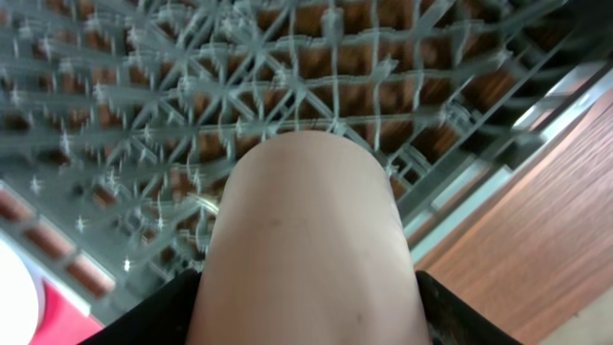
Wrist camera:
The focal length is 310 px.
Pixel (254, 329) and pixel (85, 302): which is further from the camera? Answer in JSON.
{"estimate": "pixel (85, 302)"}
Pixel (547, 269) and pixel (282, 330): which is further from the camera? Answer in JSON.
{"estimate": "pixel (547, 269)"}
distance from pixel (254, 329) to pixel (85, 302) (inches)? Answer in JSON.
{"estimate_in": 11.4}
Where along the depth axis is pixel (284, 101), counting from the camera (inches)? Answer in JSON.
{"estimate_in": 12.3}
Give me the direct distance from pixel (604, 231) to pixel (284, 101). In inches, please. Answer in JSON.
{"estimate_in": 13.7}
